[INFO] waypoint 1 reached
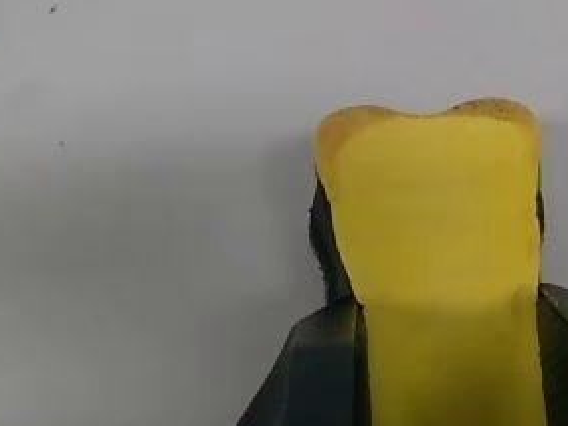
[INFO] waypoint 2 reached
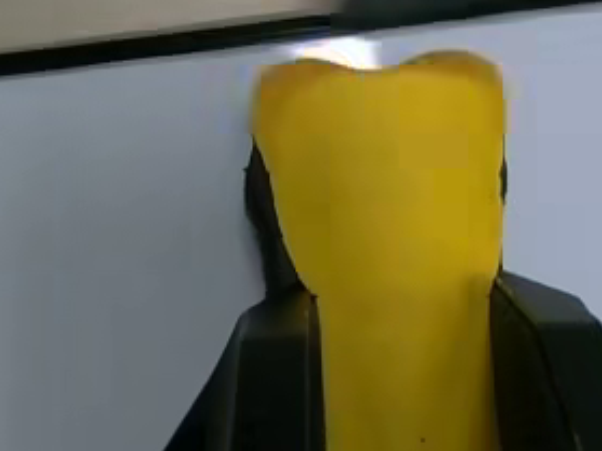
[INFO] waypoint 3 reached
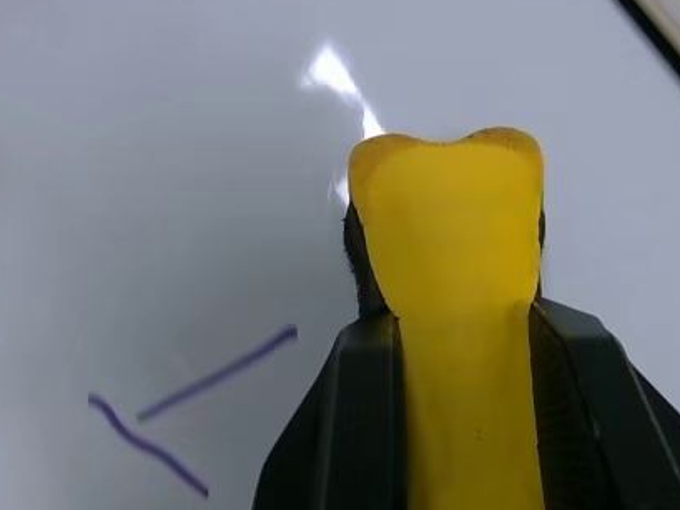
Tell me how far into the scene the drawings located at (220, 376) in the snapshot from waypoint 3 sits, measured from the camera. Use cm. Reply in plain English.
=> It's roughly 13.9 centimeters from the lens.
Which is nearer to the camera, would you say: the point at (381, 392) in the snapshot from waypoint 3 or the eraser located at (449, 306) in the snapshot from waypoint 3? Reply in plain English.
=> I'd say the point at (381, 392) in the snapshot from waypoint 3.
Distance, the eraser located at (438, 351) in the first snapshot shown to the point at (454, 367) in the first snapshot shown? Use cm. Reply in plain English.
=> I'd say 0.3 centimeters.
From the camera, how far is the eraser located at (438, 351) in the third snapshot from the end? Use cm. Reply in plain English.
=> It's roughly 9.1 centimeters from the lens.
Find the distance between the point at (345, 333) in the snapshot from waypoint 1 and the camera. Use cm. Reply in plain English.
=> It's about 8.3 centimeters away.
